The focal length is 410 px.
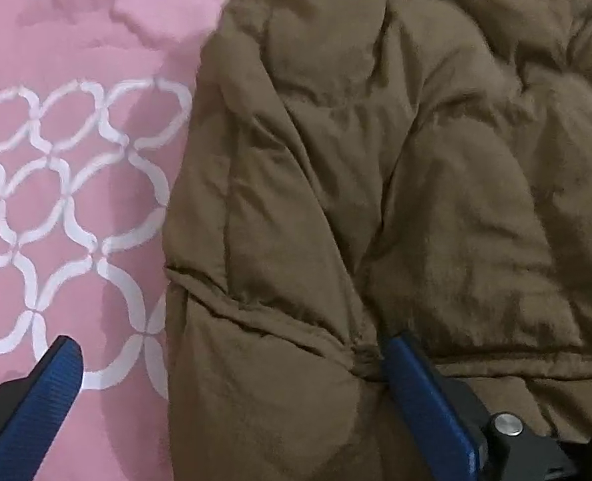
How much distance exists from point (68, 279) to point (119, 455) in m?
0.090

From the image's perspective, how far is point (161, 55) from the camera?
0.256 m

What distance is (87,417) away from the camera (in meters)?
0.149

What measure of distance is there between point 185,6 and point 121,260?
22.2cm

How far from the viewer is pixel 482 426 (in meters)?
0.071

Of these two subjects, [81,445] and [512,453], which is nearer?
[512,453]

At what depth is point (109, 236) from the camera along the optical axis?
0.193 metres

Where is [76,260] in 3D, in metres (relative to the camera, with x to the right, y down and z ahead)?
(-0.109, 0.011, 0.186)

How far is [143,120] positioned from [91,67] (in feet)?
0.237

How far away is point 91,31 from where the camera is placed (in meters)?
0.262

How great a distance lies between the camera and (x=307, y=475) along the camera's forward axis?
9.9 centimetres

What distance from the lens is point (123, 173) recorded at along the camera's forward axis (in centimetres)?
21.1

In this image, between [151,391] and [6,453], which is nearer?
[6,453]

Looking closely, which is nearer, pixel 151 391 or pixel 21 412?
pixel 21 412

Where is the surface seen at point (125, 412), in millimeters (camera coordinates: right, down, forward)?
(-69, 74, 153)

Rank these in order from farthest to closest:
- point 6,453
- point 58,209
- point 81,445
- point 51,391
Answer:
point 58,209 > point 81,445 > point 51,391 > point 6,453

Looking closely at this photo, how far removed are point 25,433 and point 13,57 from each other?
1.014ft

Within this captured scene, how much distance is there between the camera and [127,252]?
189mm

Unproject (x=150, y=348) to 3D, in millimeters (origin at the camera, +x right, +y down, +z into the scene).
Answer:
(-62, 48, 168)

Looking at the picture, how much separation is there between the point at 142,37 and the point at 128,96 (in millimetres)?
64

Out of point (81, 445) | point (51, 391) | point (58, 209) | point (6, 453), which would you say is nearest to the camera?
point (6, 453)

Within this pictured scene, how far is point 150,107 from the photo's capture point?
23.4cm

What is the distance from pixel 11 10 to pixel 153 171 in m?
0.251
